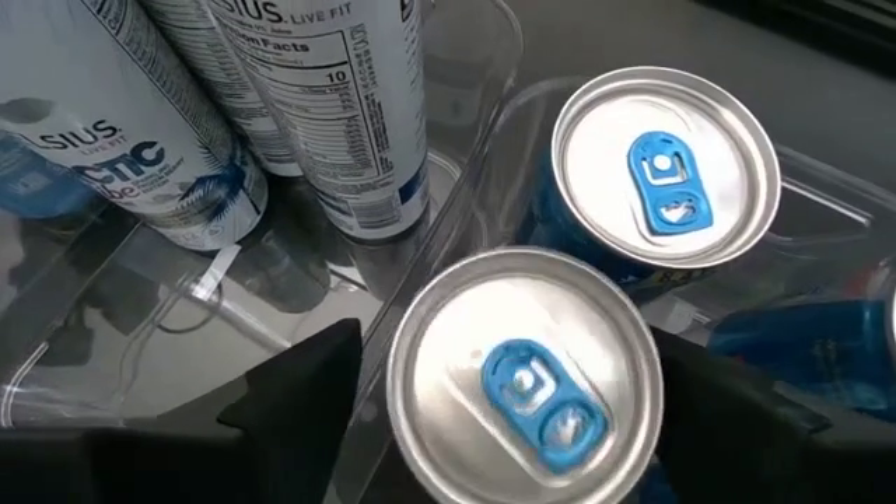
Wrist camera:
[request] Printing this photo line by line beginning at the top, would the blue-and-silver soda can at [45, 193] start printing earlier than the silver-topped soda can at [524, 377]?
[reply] Yes
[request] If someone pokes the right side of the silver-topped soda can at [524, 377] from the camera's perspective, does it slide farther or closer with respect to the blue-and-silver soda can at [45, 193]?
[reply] Closer
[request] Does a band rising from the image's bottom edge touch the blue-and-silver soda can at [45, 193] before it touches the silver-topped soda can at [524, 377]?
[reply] No
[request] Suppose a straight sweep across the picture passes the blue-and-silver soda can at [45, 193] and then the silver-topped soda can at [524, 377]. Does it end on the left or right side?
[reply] Right
